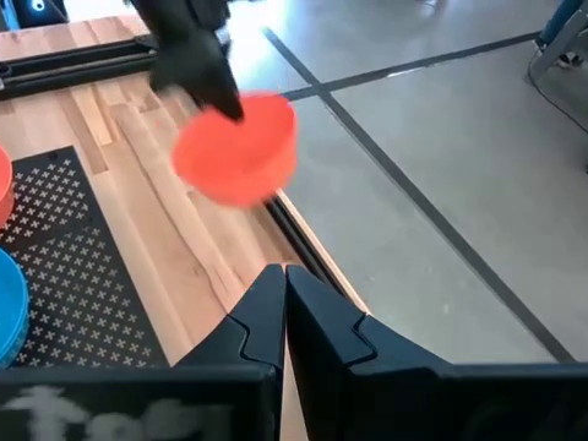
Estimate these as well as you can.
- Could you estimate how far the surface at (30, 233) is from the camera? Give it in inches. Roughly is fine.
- 14 in.
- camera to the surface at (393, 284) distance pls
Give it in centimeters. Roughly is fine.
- 158 cm.
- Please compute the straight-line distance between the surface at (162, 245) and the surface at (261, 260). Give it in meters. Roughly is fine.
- 0.14 m.
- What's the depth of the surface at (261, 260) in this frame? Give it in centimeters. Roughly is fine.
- 55 cm.
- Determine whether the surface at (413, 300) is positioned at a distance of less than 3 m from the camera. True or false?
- True.
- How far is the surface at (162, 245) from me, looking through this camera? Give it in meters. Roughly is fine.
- 0.53 m.
